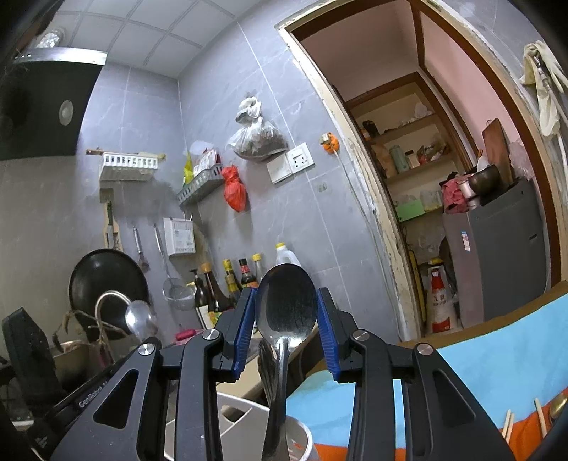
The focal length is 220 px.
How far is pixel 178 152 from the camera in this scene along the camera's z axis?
100.7 cm

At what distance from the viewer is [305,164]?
0.702 metres

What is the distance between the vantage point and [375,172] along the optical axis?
627 mm

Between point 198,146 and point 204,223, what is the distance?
404mm

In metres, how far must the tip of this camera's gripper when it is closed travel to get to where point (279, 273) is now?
0.021

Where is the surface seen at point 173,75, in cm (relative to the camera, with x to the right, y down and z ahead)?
(-75.8, -112.4, 106.6)

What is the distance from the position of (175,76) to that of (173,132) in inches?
22.11

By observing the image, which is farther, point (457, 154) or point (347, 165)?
point (457, 154)

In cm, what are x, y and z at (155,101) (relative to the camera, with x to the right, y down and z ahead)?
(-73.9, -79.1, 93.7)

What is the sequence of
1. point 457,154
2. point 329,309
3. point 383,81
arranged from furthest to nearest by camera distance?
point 383,81 → point 457,154 → point 329,309

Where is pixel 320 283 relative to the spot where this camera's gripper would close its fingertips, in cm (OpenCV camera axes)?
(13.1, 12.2, 59.3)

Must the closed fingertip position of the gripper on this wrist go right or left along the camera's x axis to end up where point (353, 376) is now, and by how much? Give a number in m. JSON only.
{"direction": "right", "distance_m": 0.024}

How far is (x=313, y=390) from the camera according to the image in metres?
0.254

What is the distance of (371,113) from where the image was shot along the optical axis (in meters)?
1.740

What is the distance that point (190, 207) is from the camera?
3.245ft

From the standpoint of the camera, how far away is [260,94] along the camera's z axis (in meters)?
0.771

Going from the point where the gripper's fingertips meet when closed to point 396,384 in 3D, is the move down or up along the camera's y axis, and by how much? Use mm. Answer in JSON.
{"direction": "down", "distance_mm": 159}

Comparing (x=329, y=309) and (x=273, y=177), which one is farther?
(x=273, y=177)

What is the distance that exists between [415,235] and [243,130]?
5.171ft

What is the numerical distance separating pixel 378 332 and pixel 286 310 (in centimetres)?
66.8

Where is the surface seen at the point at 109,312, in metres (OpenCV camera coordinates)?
(-0.546, 0.242, 0.500)

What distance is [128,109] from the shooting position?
0.782 m

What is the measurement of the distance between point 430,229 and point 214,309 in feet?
5.589

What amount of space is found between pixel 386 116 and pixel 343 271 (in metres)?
1.781

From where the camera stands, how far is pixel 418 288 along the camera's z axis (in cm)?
135.0

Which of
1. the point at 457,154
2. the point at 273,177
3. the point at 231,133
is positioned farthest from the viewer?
the point at 457,154

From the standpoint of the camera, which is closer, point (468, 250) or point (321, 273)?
point (321, 273)
